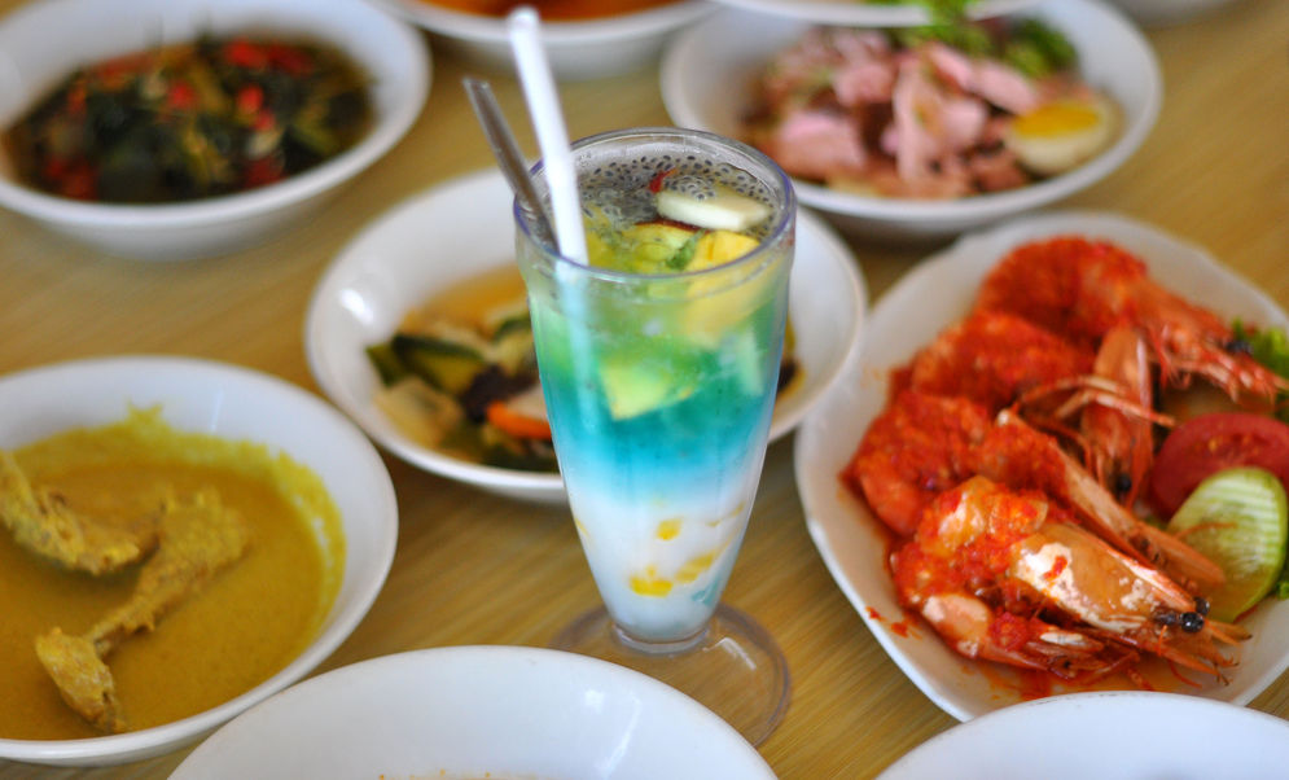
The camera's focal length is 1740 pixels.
What's the cooked shrimp at (1044, 588)'s width in millimetres? A rough figure will do. Just the number.
Answer: 46
Pick the larger object: the stir-fried vegetable dish at (479, 376) or the white bowl at (487, 242).
Answer: white bowl
Between the cooked shrimp at (1044, 588) and the white plastic straw at (548, 132), what's the distance in millimetres? A rough figure will do. Just the number.
Answer: 215
Now determine: the stir-fried vegetable dish at (479, 376) or the tall glass, which is farther from the camera?
Answer: stir-fried vegetable dish
Please identify which of the white plastic straw at (548, 132) and the cooked shrimp at (1044, 588) is nearest the camera.
Answer: white plastic straw
